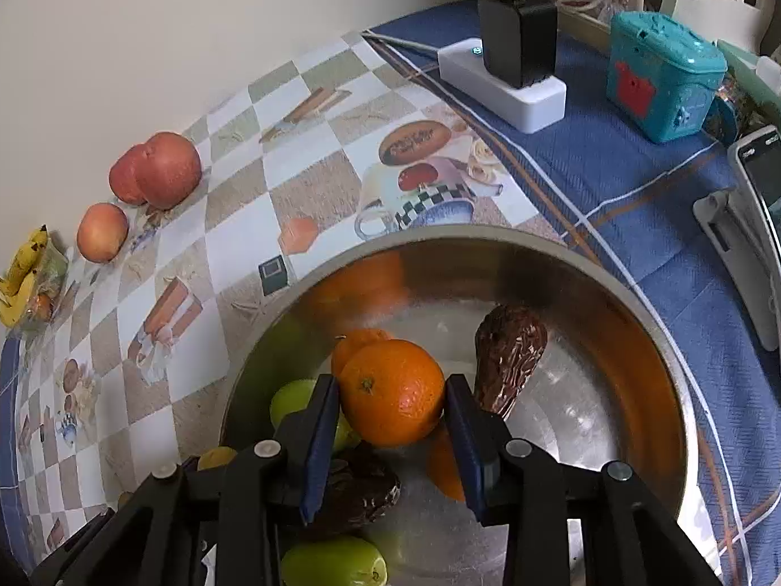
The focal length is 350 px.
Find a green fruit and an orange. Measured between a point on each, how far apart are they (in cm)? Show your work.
Green fruit: at (344, 571), depth ≈ 11.4 cm
Orange: at (391, 385), depth ≈ 10.8 cm
Gap across the image ≈ 9.2 cm
Depth gap = 11.4 − 10.8 = 0.6 cm
Distance = √(gap across the image² + depth gap²) = √(9.2² + 0.6²) = 9.2 cm
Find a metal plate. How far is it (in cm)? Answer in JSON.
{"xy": [604, 395], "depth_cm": 13.9}
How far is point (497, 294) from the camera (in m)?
0.171
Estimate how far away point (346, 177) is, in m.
0.235
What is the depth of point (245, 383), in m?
0.170
